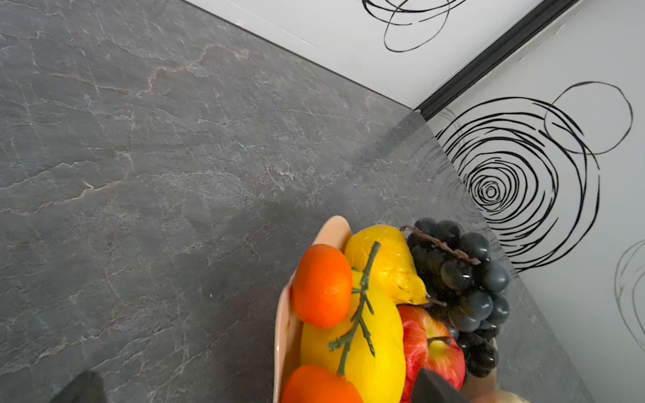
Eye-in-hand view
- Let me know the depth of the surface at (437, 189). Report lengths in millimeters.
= 665
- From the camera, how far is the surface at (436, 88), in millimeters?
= 858
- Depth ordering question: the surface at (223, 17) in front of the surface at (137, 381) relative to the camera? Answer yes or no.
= No
